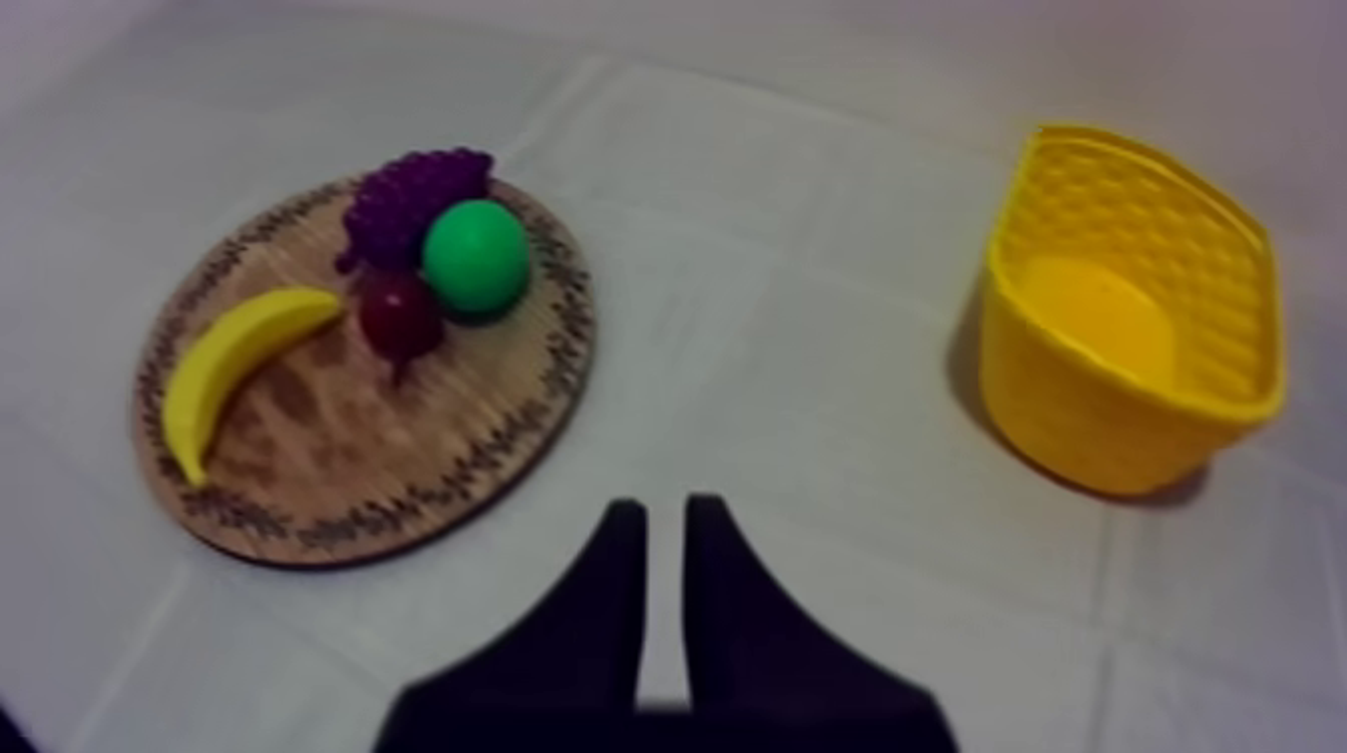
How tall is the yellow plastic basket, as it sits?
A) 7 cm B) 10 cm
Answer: B) 10 cm
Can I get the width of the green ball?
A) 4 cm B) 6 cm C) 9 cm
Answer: B) 6 cm
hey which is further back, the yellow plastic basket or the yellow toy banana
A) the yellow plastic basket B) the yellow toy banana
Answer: A) the yellow plastic basket
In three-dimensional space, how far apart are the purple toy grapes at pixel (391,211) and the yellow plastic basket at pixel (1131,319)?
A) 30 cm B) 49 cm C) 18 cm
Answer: B) 49 cm
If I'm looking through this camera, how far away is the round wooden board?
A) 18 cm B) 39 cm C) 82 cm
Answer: B) 39 cm
